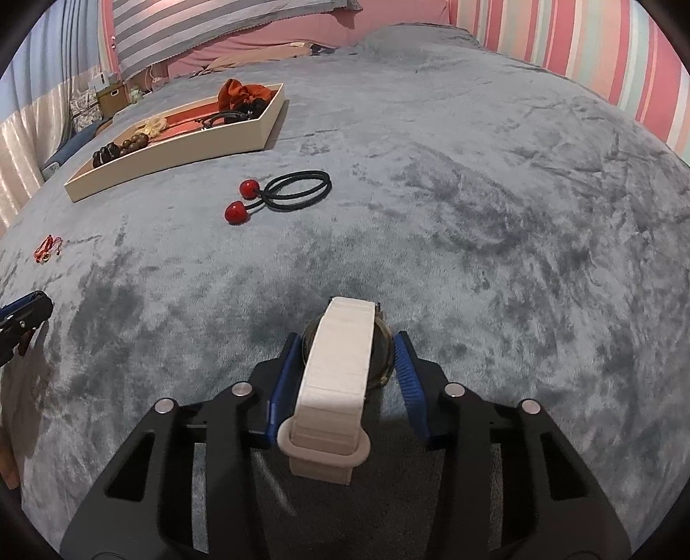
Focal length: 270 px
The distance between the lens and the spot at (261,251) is 15.3 cm.
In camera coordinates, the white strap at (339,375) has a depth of 7.7 cm.
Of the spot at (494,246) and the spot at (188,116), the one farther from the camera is the spot at (188,116).
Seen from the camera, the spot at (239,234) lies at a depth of 16.4 cm.
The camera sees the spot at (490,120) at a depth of 27.4 cm.
